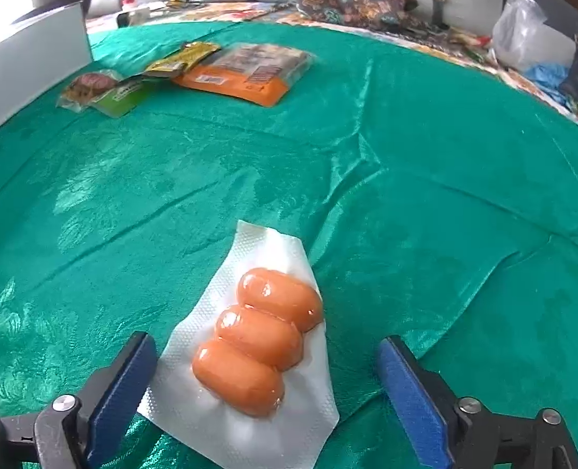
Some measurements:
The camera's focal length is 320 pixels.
**Question:** What depth would a depth sensor at the camera report for the spot at pixel column 32, row 339?
[a] 0.10 m
[b] 0.22 m
**Answer:** [a]

**Question:** How far off is the spot at pixel column 437, row 361 from whoever took this picture?
[a] 0.11 m
[b] 0.21 m
[c] 0.74 m
[d] 0.40 m
**Answer:** [a]

**Question:** I'd like the distance from the camera to the green cloth seen at column 423, row 178.
[a] 0.19 m
[b] 0.11 m
[c] 0.07 m
[d] 0.32 m
**Answer:** [a]

**Question:** what is distance of the sausage pack seen at column 247, row 74 to the camera
[a] 0.26 m
[b] 0.54 m
**Answer:** [a]

**Question:** Could you figure out which of the spot at pixel column 115, row 94 and the spot at pixel column 231, row 232 is farther away?
[a] the spot at pixel column 115, row 94
[b] the spot at pixel column 231, row 232
**Answer:** [a]

**Question:** What distance separates the spot at pixel column 380, row 214 from the camera?
[a] 0.10 m
[b] 0.29 m
[c] 0.17 m
[d] 0.06 m
**Answer:** [c]

